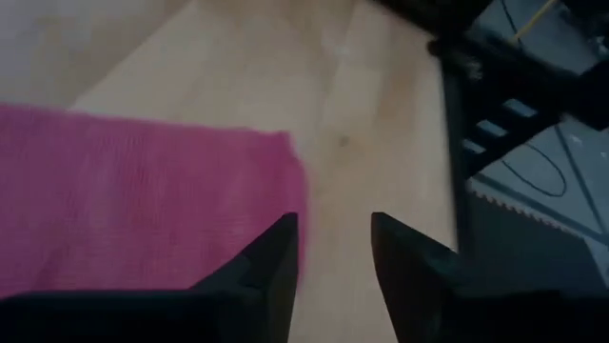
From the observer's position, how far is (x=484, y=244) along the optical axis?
231 mm

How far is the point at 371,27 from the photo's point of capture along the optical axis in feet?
1.15

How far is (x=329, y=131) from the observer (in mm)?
227

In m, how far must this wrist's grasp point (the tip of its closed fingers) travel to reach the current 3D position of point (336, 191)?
0.09

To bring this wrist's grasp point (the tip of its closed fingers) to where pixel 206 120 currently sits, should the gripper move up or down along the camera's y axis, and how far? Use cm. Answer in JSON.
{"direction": "up", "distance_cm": 5.2}

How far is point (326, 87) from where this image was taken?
0.26m

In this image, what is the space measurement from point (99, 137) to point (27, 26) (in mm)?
86

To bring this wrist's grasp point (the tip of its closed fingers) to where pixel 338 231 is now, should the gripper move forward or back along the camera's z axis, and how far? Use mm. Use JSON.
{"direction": "forward", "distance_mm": 74}

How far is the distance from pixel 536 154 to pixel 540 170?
0.493 feet

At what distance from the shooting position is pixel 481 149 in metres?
0.49

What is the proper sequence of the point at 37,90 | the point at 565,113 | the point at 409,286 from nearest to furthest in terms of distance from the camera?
the point at 409,286 < the point at 37,90 < the point at 565,113

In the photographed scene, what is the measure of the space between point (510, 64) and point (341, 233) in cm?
38.0

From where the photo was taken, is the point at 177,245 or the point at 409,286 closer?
the point at 409,286

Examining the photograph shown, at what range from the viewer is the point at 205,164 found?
172 mm

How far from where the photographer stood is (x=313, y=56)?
0.27 metres

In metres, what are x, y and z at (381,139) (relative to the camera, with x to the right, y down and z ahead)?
(0.060, -0.028, 0.247)

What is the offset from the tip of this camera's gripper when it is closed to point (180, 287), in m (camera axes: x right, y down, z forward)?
(-0.066, 0.031, 0.025)

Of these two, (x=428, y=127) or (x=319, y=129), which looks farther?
(x=428, y=127)

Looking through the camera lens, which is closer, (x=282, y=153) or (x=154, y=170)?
(x=154, y=170)

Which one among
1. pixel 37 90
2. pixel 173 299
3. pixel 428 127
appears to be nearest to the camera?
pixel 173 299

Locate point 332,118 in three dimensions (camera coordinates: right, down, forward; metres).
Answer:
(0.020, -0.043, 0.237)

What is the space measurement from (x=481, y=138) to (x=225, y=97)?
0.42 metres

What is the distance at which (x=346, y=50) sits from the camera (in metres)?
0.30

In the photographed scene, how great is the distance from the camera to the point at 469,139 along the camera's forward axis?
0.48 meters

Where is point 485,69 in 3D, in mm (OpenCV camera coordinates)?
(240, -140, 408)

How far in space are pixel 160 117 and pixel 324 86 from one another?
13.3 cm

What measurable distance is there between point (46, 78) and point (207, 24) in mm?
118
